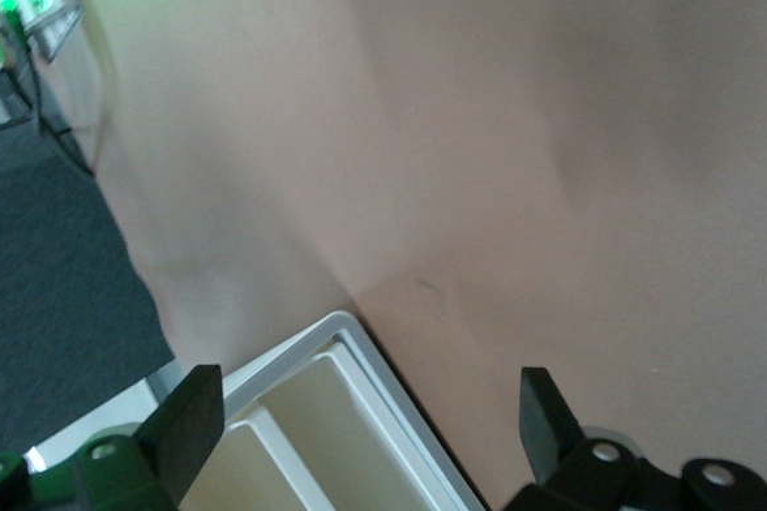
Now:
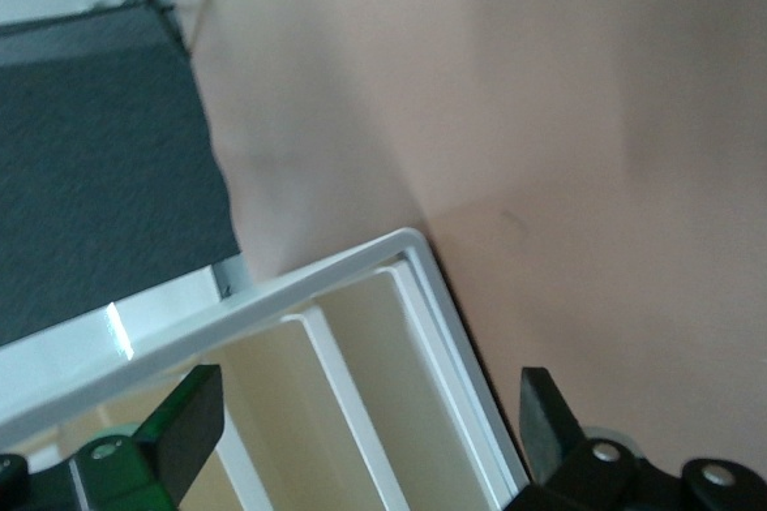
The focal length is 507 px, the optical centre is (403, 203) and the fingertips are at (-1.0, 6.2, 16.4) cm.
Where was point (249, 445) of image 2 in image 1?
out of view
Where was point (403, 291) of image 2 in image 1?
[345, 372]
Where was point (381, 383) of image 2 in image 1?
[341, 471]
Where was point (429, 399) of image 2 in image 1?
[392, 476]
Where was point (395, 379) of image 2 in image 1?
[354, 464]
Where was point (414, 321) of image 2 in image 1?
[361, 400]
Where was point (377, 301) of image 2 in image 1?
[321, 389]
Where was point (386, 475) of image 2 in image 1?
out of view
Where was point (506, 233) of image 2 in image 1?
[427, 301]
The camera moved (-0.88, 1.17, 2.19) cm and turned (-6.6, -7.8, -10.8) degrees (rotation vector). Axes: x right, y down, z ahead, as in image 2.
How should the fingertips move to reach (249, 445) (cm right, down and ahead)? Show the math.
In image 1: out of view, so can't triangulate
Depth ≈ 26.5 cm
Right of the camera = (x − centre x) × depth ÷ focal length = (249 − 403) × 26.5 ÷ 507 = -8.0 cm
Down from the camera = (y − centre y) × depth ÷ focal length = (445 − 203) × 26.5 ÷ 507 = 12.6 cm
Offset = (right, down, depth) − fingertips = (-8.0, 12.6, 26.5) − (-1.0, 6.2, 16.4) = (-7.0, 6.4, 10.1) cm
Between the fingers? no
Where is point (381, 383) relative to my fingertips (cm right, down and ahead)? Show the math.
In image 1: (341, 471)
Lens distortion: small, but the shift is too small to rely on once the turn is undone
Depth ≈ 31.3 cm
Right of the camera = (x − centre x) × depth ÷ focal length = (381 − 403) × 31.3 ÷ 507 = -1.4 cm
Down from the camera = (y − centre y) × depth ÷ focal length = (383 − 203) × 31.3 ÷ 507 = 11.1 cm
Offset = (right, down, depth) − fingertips = (-1.4, 11.1, 31.3) − (-1.0, 6.2, 16.4) = (-0.4, 4.9, 14.9) cm
Between the fingers? no
